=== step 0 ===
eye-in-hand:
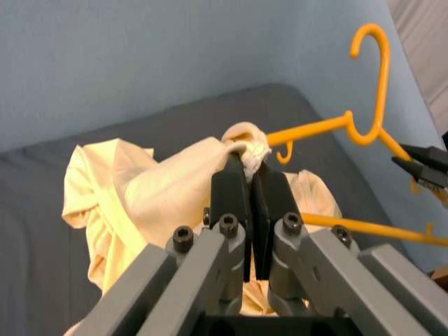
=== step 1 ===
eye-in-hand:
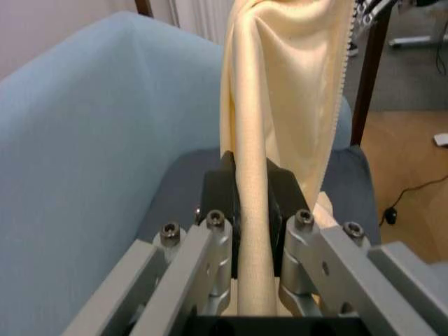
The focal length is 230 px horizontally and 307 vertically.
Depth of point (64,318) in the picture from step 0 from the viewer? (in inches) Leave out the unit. 14.7
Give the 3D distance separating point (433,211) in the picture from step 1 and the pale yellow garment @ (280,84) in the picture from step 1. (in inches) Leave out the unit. 47.0
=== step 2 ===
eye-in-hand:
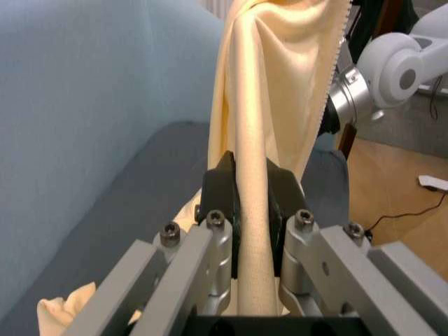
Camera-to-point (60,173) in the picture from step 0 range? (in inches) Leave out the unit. 20.7
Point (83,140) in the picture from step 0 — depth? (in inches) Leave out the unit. 23.4
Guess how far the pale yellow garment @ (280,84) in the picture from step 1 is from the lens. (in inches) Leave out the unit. 6.4
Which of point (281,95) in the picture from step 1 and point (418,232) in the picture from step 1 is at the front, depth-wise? point (281,95) in the picture from step 1
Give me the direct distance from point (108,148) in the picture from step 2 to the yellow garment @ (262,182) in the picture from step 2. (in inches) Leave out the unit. 24.4
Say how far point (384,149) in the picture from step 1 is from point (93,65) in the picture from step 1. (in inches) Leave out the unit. 53.6
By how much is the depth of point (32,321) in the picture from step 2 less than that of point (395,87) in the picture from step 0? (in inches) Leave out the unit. 3.9
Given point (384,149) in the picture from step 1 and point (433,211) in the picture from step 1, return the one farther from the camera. point (384,149) in the picture from step 1
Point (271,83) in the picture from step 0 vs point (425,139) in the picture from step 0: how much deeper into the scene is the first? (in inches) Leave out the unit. 11.9
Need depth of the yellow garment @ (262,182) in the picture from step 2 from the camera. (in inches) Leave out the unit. 4.4
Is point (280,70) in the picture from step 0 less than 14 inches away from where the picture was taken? no
